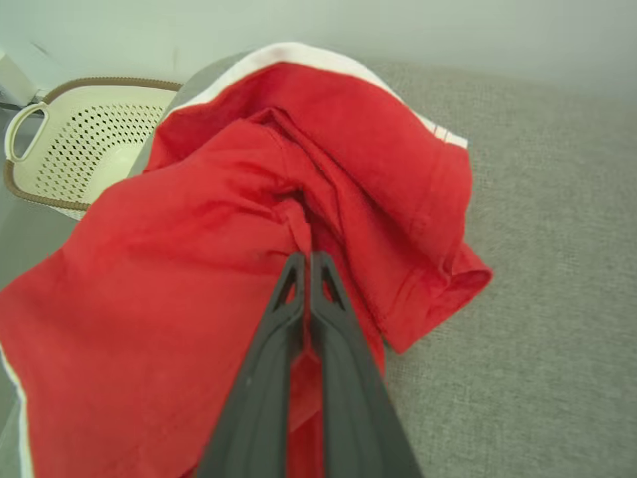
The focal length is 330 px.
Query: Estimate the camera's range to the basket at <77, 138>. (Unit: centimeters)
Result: 50.5 centimeters
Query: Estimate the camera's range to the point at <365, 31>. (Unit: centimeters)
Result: 33.5 centimeters
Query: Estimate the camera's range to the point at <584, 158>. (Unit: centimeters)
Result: 19.0 centimeters
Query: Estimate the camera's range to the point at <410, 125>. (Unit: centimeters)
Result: 11.5 centimeters
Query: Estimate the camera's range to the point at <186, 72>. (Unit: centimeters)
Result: 43.9 centimeters
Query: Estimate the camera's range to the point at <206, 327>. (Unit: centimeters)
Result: 11.7 centimeters
